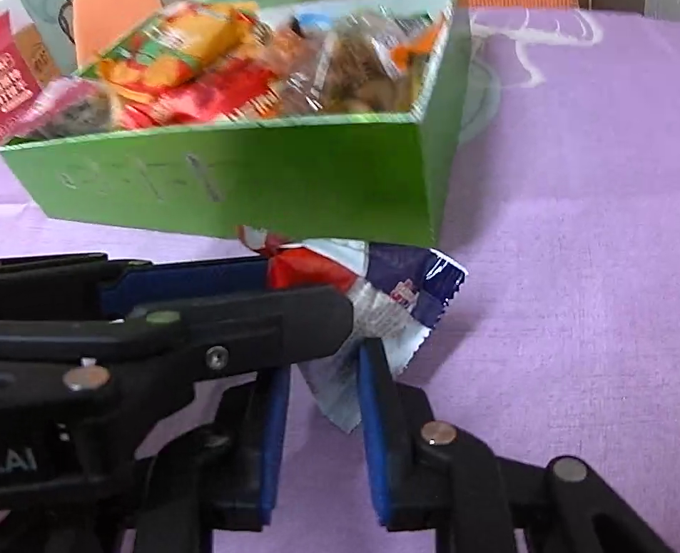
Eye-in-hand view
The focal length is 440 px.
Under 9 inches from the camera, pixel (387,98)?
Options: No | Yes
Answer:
Yes
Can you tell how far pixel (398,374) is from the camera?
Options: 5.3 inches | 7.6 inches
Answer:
5.3 inches
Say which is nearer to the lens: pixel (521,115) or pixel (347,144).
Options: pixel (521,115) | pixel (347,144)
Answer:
pixel (347,144)
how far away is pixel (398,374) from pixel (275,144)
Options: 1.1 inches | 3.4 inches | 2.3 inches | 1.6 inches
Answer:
3.4 inches
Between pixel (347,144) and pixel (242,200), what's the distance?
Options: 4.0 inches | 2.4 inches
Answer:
2.4 inches
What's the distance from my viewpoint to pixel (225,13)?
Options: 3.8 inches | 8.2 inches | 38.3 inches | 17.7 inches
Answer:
8.2 inches
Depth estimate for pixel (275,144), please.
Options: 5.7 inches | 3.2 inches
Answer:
5.7 inches
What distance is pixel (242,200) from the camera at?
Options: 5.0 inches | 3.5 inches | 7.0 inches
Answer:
7.0 inches
